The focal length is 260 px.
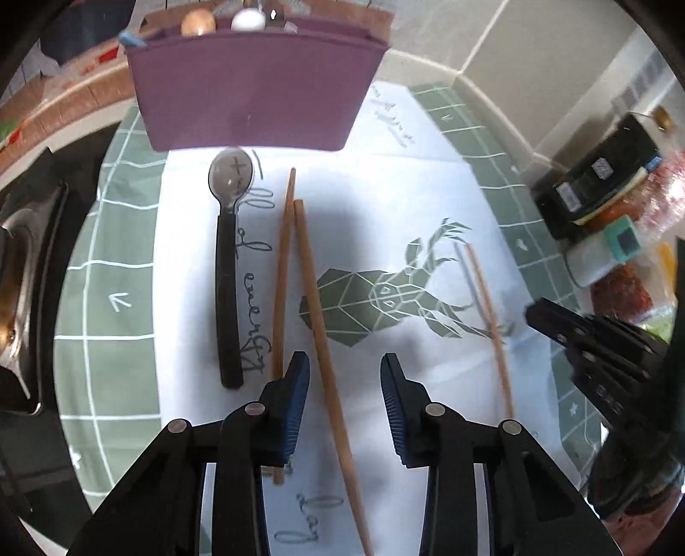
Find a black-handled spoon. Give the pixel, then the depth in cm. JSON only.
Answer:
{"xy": [227, 265], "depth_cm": 14.4}

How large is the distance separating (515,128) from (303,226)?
1.038 feet

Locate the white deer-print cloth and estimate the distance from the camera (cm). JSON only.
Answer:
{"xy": [385, 205], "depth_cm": 19.6}

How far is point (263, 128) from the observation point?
171 mm

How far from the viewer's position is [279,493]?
10.6 centimetres

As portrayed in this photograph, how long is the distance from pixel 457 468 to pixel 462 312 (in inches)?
5.59

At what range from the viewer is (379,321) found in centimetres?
16.0

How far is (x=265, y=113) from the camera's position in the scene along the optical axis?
6.18 inches

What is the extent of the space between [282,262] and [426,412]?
0.382 feet

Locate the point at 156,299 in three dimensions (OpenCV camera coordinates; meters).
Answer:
(-0.112, 0.006, 0.129)

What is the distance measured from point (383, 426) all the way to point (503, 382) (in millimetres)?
103

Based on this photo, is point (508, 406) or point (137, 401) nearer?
point (137, 401)

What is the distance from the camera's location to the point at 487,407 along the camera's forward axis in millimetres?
153

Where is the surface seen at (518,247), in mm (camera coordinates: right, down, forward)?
(179, -43, 224)

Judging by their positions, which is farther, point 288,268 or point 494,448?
point 288,268

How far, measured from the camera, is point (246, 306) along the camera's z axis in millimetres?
144

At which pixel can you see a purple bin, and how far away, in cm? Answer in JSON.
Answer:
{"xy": [253, 86], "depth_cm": 13.2}

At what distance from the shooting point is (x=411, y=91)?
0.298m

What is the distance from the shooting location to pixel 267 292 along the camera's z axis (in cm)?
14.9

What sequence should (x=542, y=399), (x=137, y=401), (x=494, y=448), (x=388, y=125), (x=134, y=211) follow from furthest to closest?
(x=388, y=125)
(x=542, y=399)
(x=134, y=211)
(x=137, y=401)
(x=494, y=448)
